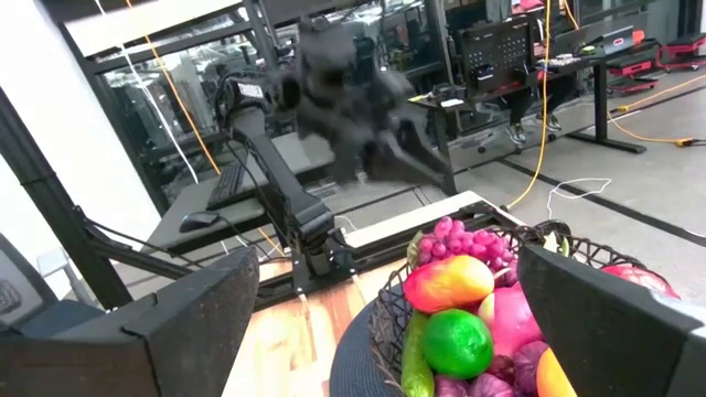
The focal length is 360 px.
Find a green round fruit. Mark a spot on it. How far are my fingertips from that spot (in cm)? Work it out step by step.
Where the fingertips would meet: pixel (395, 258), depth ≈ 10.9 cm
Green round fruit: pixel (457, 340), depth ≈ 33.9 cm
Ahead = object depth - fingertip depth = 33.9 - 10.9 = 23.0 cm
Right of the fingertips ≈ 8.2 cm
Down from the fingertips ≈ 11.7 cm
Distance = √(ahead² + right² + down²) = √(23.0² + 8.2² + 11.7²) = 27.1 cm
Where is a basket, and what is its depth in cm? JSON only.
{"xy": [391, 314], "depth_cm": 46.1}
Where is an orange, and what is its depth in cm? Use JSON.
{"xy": [553, 381], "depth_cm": 28.6}
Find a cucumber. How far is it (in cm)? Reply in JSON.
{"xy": [417, 376], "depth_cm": 35.9}
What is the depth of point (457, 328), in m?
0.344
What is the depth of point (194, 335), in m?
0.072
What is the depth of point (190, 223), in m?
0.998
